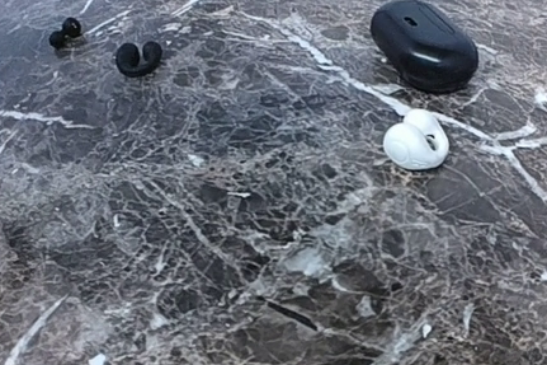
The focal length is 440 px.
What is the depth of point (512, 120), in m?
0.175
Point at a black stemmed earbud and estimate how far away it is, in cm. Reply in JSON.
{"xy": [127, 57], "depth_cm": 20.7}
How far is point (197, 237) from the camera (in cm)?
14.6
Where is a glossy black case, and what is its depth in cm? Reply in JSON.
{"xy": [432, 54], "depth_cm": 17.2}
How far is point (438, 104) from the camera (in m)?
0.181
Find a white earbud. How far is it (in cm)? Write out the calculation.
Pixel: (415, 143)
Edges: (400, 123), (437, 166)
Apparent size = √((437 − 400)² + (166 − 123)²) = 57 px
Physical size ≈ 2.0 cm
Distance = focal length × physical size / apparent size = 440 × 2.0 / 57 = 15.4 cm
